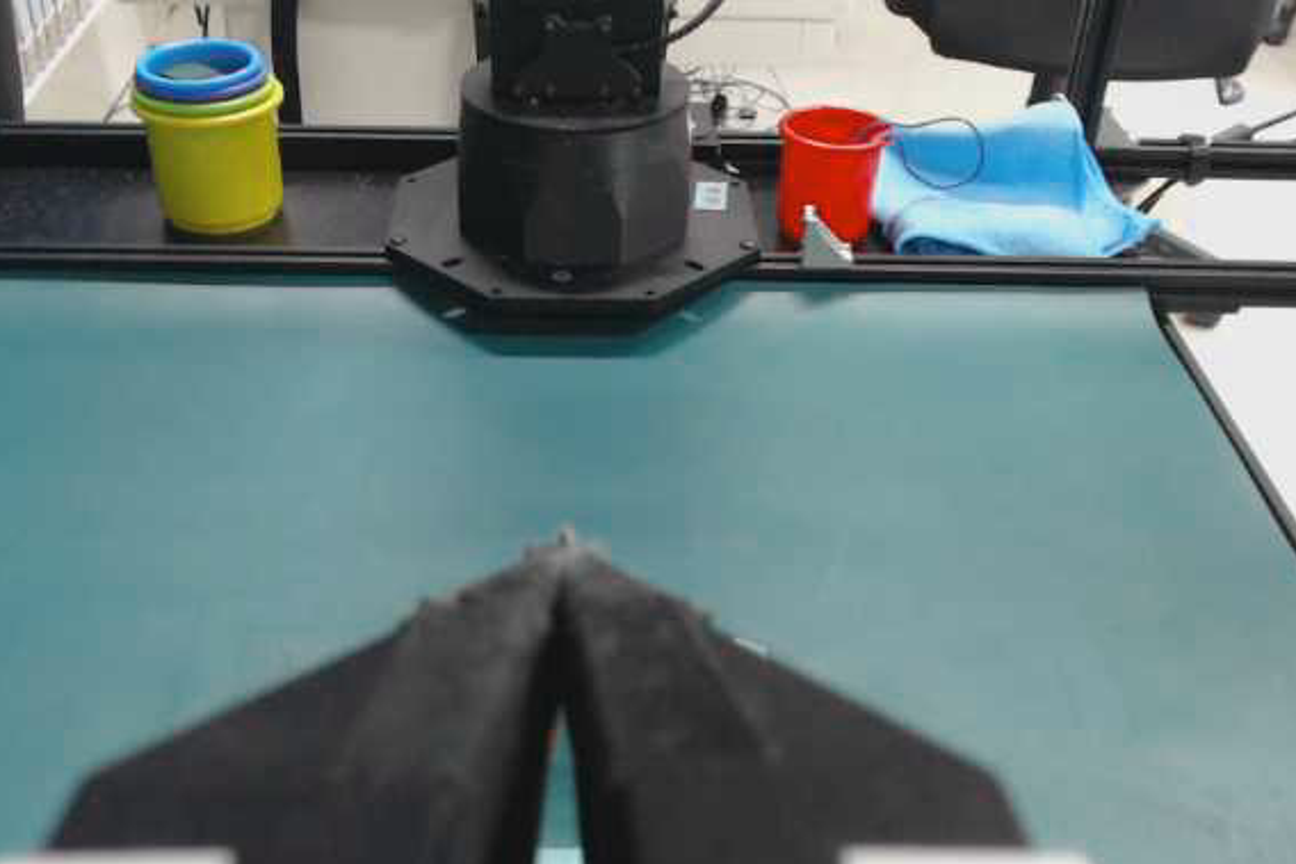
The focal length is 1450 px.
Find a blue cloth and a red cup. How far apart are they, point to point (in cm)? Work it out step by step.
Blue cloth: at (1009, 183), depth ≈ 90.3 cm
Red cup: at (833, 162), depth ≈ 82.5 cm
Offset across the image ≈ 12.5 cm
Depth offset = 90.3 - 82.5 = 7.8 cm
Distance = √(offset across the image² + depth offset²) = √(12.5² + 7.8²) = 14.7 cm
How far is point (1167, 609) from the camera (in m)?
0.59
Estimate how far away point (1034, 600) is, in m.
0.59
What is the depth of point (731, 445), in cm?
69.2
